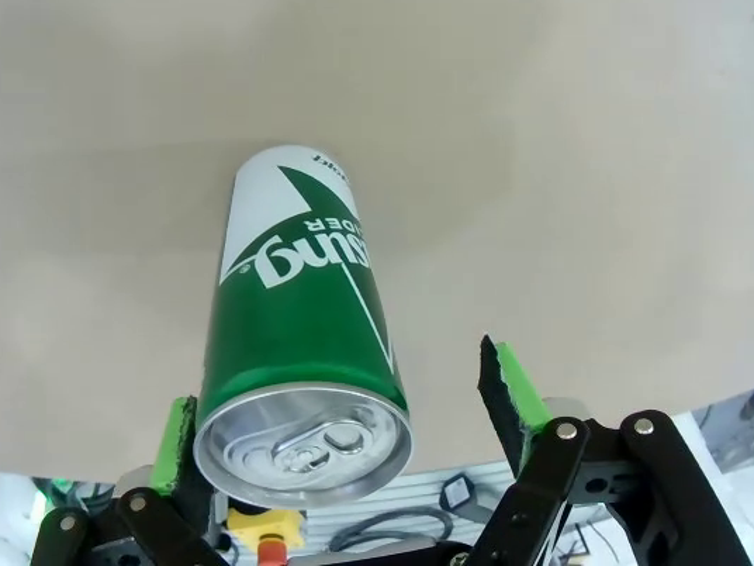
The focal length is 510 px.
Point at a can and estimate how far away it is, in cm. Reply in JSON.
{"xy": [303, 404], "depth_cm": 10.2}
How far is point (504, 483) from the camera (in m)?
0.624
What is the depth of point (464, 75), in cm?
19.5
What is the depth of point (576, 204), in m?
0.232
